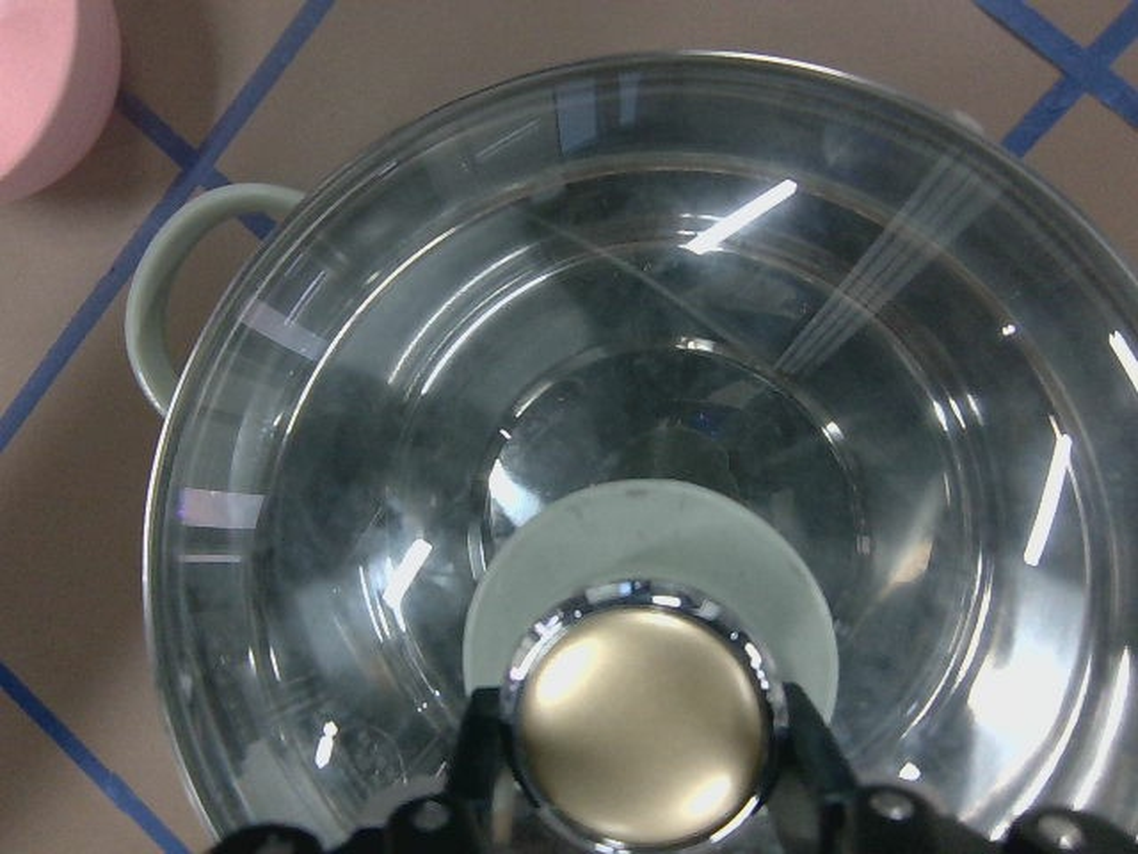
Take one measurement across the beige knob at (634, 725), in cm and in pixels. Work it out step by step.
True size ≈ 4.2 cm
Edge pixels: (516, 715), (768, 738)
Apparent size = sqrt((768 - 516)^2 + (738 - 715)^2) = 253 px
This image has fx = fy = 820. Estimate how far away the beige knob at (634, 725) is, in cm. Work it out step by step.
Depth = focal length * true size / apparent size = 820 * 4.2 / 253 = 13.6 cm
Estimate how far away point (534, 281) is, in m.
0.24
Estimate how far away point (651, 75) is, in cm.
18.1
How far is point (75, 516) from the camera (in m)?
0.36
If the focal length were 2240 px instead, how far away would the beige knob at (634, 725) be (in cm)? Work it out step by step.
Depth = focal length * true size / apparent size = 2240 * 4.2 / 253 = 37.2 cm
